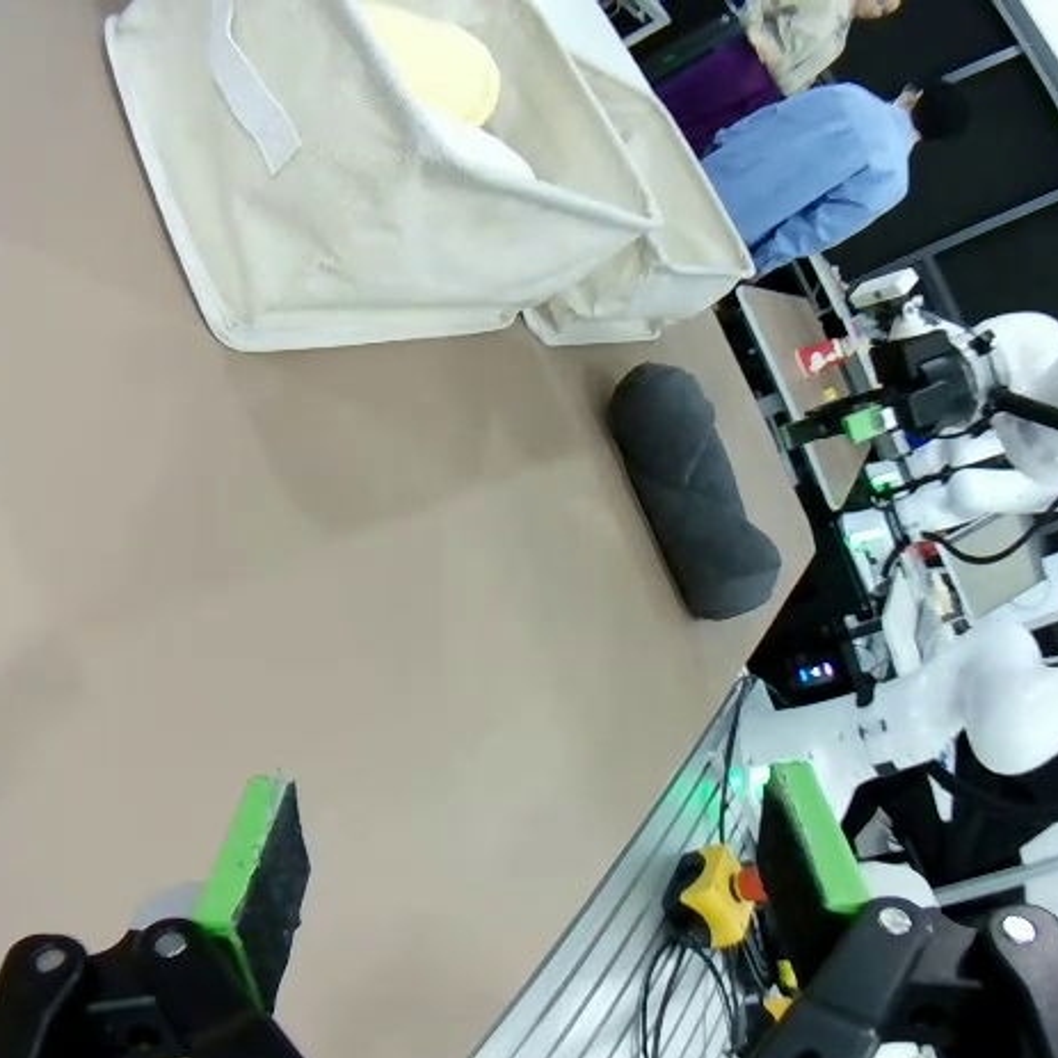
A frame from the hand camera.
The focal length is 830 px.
### What is the real-world size of the dark grey rolled towel at its longest? Give it in centimetres. Return JSON.
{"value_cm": 21.0}

### What does the dark grey rolled towel measure across? Give it in centimetres. Return JSON.
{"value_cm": 7.8}

### What distance separates the dark grey rolled towel from the camera? Give it in centimetres. Return JSON.
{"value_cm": 62.3}

